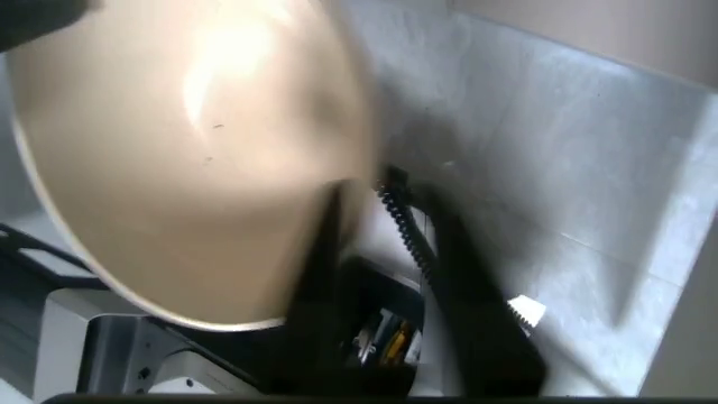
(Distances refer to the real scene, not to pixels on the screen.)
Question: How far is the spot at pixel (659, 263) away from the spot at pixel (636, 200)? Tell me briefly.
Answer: Around 10.6 cm.

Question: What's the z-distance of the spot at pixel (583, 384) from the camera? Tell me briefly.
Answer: Depth: 64.7 cm.

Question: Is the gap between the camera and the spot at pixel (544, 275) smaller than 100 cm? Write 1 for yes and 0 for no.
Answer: 1

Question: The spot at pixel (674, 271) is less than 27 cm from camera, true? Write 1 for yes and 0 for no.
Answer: 0

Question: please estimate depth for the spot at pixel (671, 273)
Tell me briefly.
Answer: Around 55.9 cm.

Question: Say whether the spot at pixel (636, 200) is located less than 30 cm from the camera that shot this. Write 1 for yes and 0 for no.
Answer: 0

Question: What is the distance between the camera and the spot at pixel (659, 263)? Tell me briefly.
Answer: Maybe 56.2 cm.

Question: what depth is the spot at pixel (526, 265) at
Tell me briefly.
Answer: Close to 63.4 cm.

